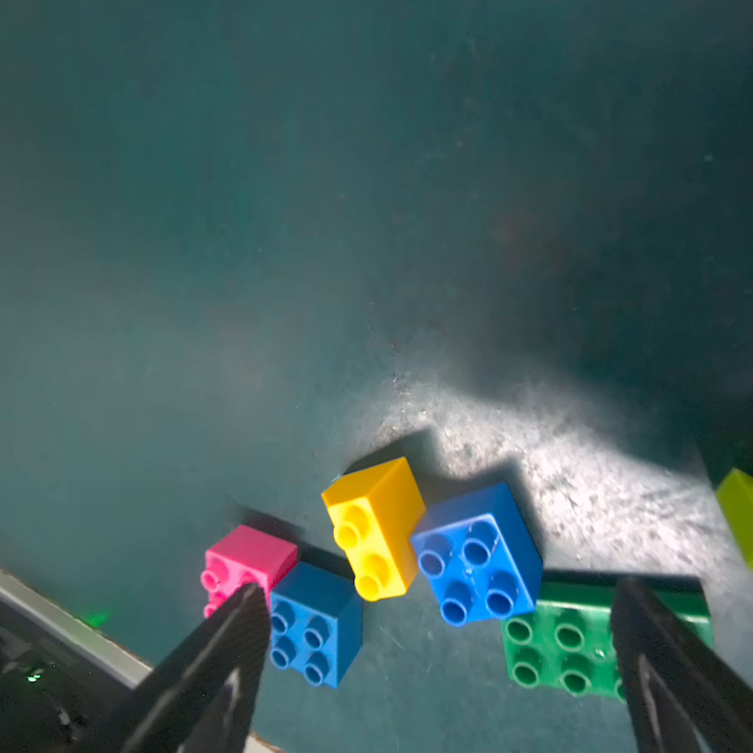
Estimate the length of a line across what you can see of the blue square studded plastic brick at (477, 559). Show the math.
Real size ≈ 3.6 cm
Opposite edges: (428, 578), (532, 540)
Apparent size = √((532 − 428)² + (578 − 540)²) = 111 px
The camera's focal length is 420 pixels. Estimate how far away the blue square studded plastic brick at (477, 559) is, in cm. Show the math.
Depth = focal length × real size / apparent size = 420 × 3.6 / 111 = 13.6 cm
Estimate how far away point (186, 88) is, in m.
0.157
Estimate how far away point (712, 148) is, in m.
0.106
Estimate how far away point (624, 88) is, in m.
0.110
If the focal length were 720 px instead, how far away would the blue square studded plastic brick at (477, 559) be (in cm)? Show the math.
Depth = focal length × real size / apparent size = 720 × 3.6 / 111 = 23.4 cm
